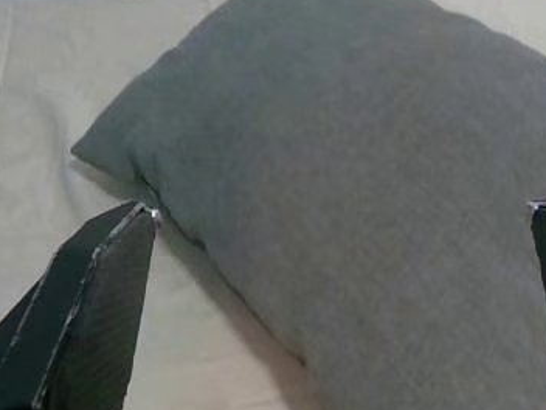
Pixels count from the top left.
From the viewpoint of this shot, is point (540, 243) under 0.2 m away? yes
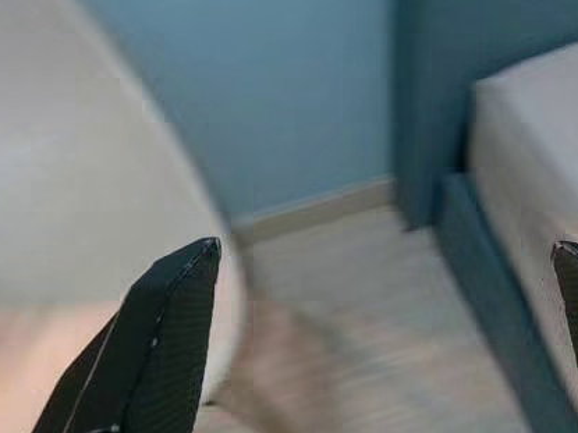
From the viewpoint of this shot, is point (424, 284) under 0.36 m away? no
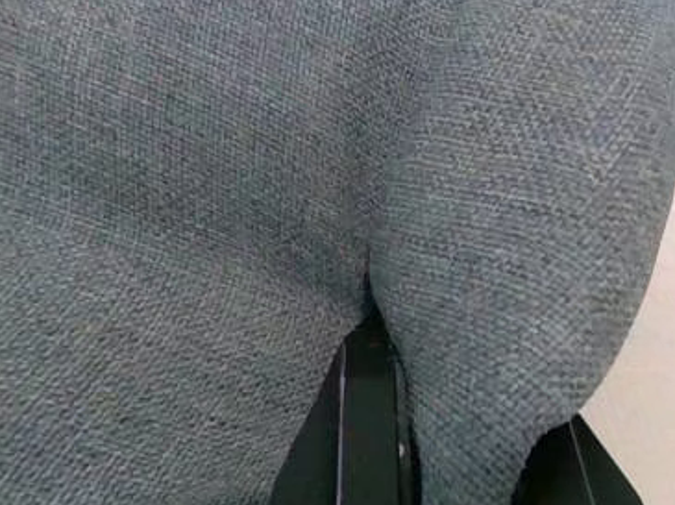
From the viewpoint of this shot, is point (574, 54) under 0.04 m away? no
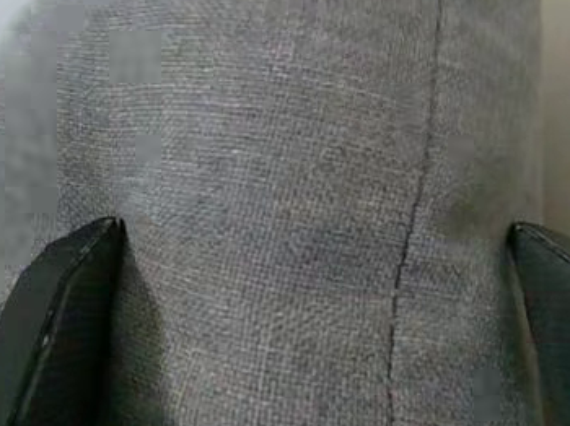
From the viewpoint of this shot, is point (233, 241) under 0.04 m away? no
